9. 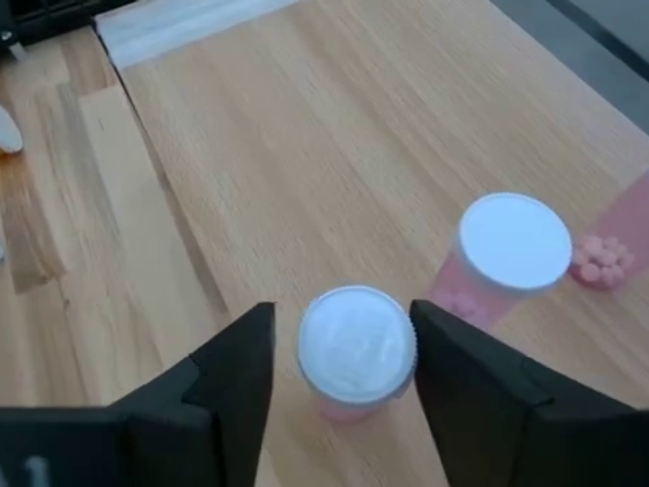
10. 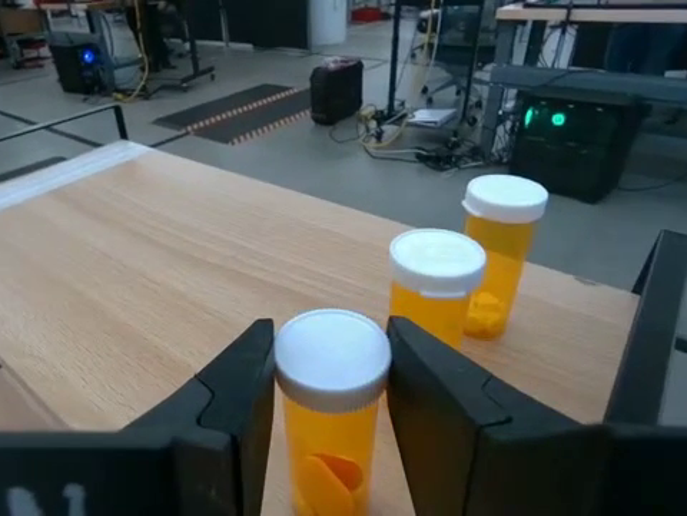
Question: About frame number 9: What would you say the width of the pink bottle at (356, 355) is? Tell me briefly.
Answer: 2.6 centimetres

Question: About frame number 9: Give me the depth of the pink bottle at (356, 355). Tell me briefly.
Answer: Roughly 9.2 centimetres from the viewpoint.

